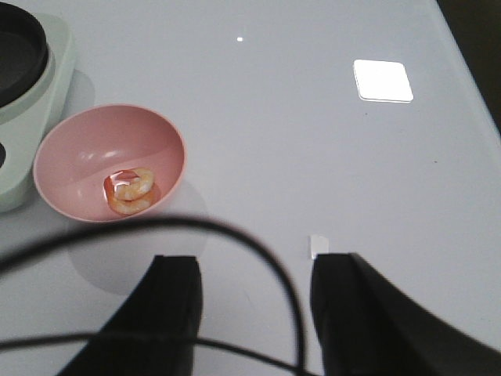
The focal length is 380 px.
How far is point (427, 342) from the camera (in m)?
0.068
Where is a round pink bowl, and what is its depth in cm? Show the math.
Location: (106, 139)
Edge pixels: (98, 106), (120, 218)
Size in pixels = sqrt((120 - 98)^2 + (218 - 106)^2) = 114 px
Physical size: about 11.4 cm
Distance from the camera = focal length * physical size / size in pixels = 380 * 11.4 / 114 = 38.0 cm
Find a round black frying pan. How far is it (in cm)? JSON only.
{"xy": [23, 43], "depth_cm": 43.0}
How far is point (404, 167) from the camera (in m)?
0.456
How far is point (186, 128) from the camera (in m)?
0.460
